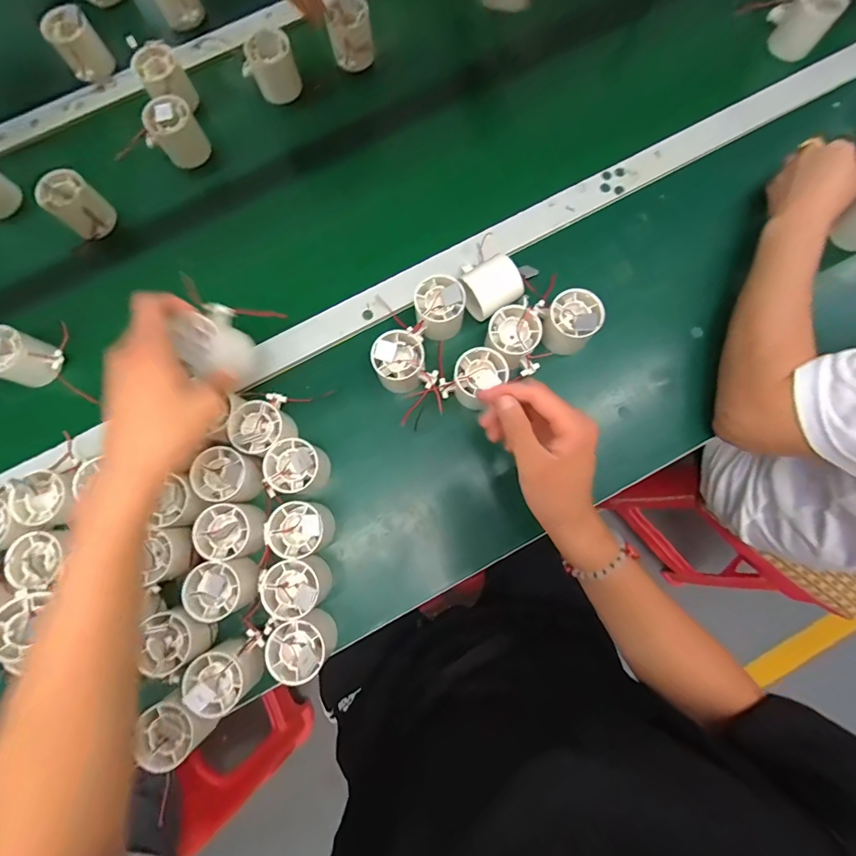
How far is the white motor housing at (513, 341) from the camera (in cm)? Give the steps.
Edge pixels: (531, 310), (498, 352)
Real size: about 5.7 cm
Apparent size = sqrt((531 - 498)^2 + (352 - 310)^2) = 53 px
Focal length: about 420 px
Distance from the camera = focal length * real size / apparent size = 420 * 5.7 / 53 = 45.2 cm
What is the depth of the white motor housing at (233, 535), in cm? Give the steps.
Edge pixels: (192, 532), (264, 532)
Real size: about 7.3 cm
Apparent size = 264 - 192 = 72 px
Distance from the camera = focal length * real size / apparent size = 420 * 7.3 / 72 = 42.6 cm
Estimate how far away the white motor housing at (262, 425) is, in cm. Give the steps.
Edge pixels: (231, 444), (283, 412)
Real size: about 6.5 cm
Apparent size = sqrt((283 - 231)^2 + (444 - 412)^2) = 61 px
Distance from the camera = focal length * real size / apparent size = 420 * 6.5 / 61 = 44.8 cm
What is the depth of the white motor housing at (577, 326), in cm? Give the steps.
Edge pixels: (573, 288), (573, 354)
Real size: about 7.2 cm
Apparent size = 354 - 288 = 66 px
Distance from the camera = focal length * real size / apparent size = 420 * 7.2 / 66 = 45.8 cm
